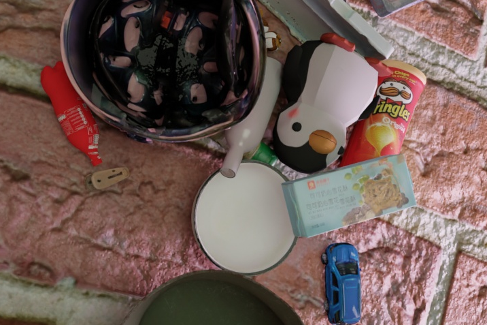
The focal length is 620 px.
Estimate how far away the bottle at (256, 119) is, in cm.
85.3
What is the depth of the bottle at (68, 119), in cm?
80.8
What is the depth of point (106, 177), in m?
0.804
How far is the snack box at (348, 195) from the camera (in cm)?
84.5
